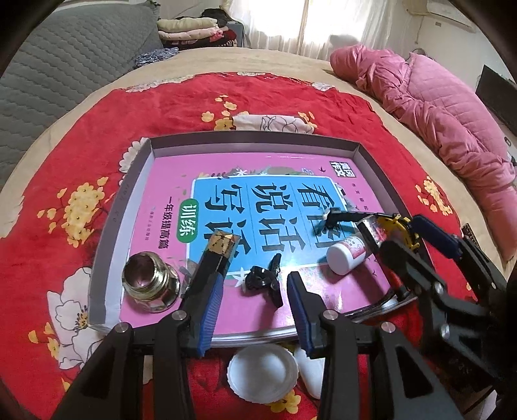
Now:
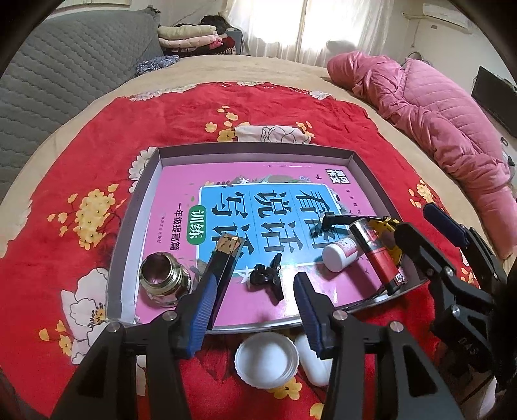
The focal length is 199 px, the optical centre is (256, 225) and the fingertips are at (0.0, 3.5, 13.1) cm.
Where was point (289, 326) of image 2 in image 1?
[288, 337]
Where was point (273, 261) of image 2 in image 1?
[271, 262]
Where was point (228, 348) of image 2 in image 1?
[221, 358]
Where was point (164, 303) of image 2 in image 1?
[150, 308]
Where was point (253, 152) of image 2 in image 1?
[252, 142]
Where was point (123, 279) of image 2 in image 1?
[108, 281]
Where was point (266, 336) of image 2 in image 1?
[262, 347]
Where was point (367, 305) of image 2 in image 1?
[374, 312]
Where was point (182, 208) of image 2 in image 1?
[172, 202]
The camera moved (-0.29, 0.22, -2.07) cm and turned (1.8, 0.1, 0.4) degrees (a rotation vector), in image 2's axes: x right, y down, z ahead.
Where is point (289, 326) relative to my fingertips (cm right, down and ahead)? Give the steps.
In image 1: (288, 337)
Lens distortion: too large to triangulate
Depth by eye: about 12.7 cm
Right of the camera: about 2.3 cm
Down from the camera: about 7.2 cm
From the fingertips = (right, down, depth) - fingertips = (2.3, 7.2, 12.7) - (0.0, 3.5, 13.1) = (2.3, 3.7, -0.4) cm
Would closing now pinch that exact spot? no
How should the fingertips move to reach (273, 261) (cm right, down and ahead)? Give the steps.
In image 1: (271, 262)
Lens distortion: small
Without the rotation = (271, 262) rotated by (-1.8, -0.1, -0.4) degrees = (271, 268)
Parallax in y = 268 - 261 = 7 px, too small to triangulate
Depth by eye: about 17.3 cm
Right of the camera = (x - centre x) * depth / focal length = (273 - 256) * 17.3 / 199 = 1.5 cm
Down from the camera = (y - centre y) * depth / focal length = (261 - 225) * 17.3 / 199 = 3.1 cm
From the fingertips = (right, down, depth) - fingertips = (1.5, 3.1, 17.3) - (0.0, 3.5, 13.1) = (1.5, -0.4, 4.2) cm
Would closing now pinch that exact spot? no
